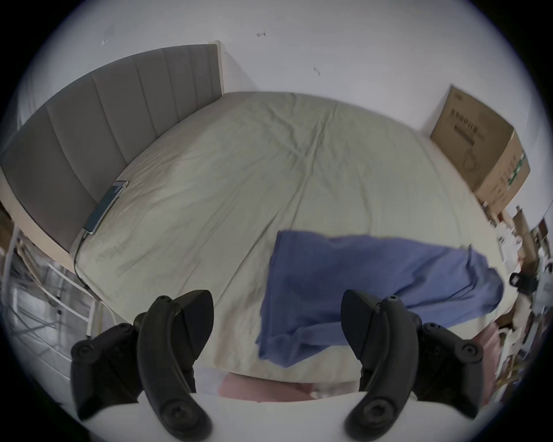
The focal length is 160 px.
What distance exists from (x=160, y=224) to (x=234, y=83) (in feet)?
3.423

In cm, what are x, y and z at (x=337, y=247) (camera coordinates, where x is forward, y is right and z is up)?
(22.4, 8.8, -3.6)

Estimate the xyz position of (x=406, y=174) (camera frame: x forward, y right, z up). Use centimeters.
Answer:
(36.6, 37.5, 13.6)

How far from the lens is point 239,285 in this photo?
0.629ft

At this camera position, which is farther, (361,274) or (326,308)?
(361,274)

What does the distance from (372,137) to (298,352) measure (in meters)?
0.655

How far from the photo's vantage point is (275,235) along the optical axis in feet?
0.778

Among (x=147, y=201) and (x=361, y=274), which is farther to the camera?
(x=147, y=201)

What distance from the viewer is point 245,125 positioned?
1.497 ft

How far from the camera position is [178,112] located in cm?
50.8

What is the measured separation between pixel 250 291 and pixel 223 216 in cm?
12.7

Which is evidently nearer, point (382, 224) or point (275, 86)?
point (382, 224)

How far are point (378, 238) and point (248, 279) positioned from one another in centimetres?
21.5

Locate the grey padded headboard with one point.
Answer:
(98, 119)

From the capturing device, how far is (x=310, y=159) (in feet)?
1.167

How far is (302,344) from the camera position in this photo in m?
0.145

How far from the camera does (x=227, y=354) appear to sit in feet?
0.464

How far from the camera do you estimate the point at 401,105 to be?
0.678 metres
